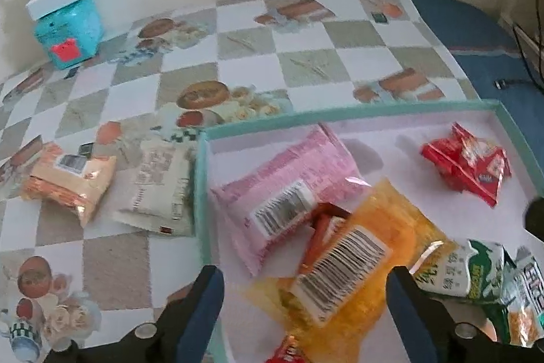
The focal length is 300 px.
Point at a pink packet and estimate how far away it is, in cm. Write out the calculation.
Pixel: (289, 179)
Edge pixels: (230, 234), (352, 157)
Size in pixels = √((352 − 230)² + (234 − 157)²) = 144 px
Physical size ≈ 10.0 cm
Distance from the camera = focal length × physical size ÷ size in pixels = 300 × 10.0 ÷ 144 = 20.8 cm
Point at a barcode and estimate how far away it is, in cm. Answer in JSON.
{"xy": [354, 264], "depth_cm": 14.0}
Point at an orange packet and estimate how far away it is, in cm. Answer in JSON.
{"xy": [71, 183], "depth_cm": 19.6}
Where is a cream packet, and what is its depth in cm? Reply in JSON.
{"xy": [160, 190], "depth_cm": 21.1}
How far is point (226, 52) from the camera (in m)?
0.314
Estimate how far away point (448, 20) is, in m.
0.380
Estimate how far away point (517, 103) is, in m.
0.306
